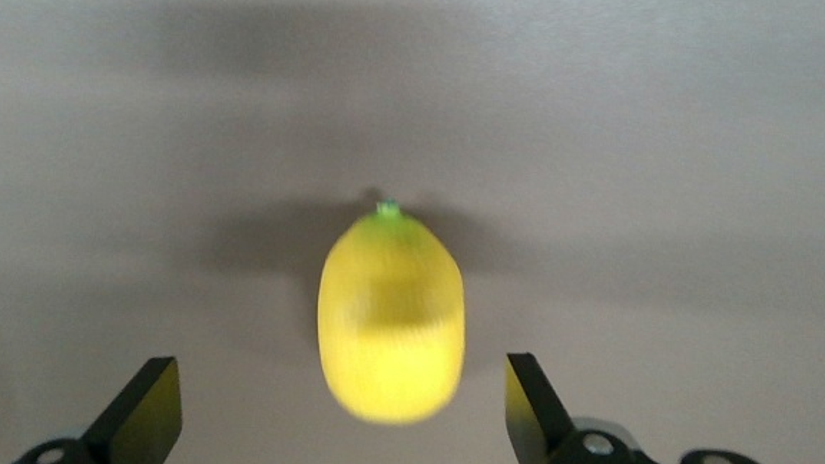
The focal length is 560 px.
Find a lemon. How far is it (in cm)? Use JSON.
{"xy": [391, 314], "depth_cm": 19.8}
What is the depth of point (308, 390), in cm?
27.4
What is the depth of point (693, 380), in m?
0.254
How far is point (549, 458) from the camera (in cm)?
10.6
